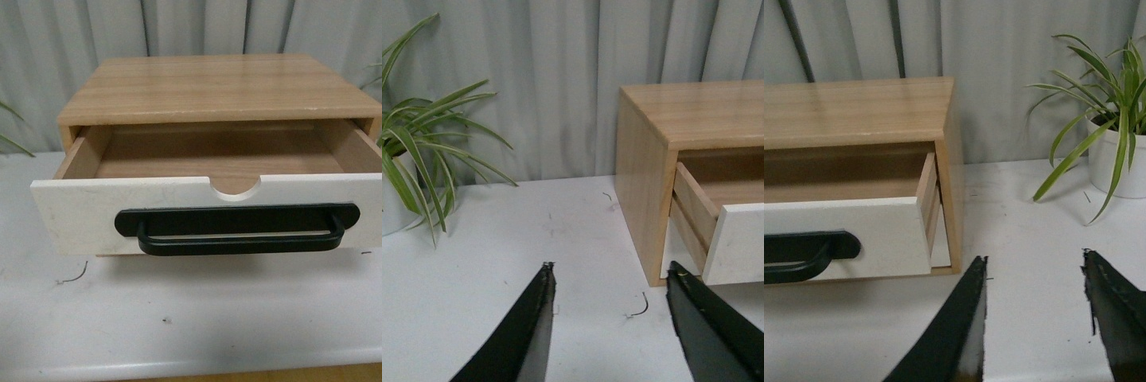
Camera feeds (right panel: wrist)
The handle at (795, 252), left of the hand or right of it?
left

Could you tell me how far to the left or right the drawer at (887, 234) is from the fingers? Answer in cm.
left by 9.2 cm

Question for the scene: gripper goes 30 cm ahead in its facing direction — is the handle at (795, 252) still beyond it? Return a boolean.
false

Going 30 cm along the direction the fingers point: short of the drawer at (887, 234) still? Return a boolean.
false

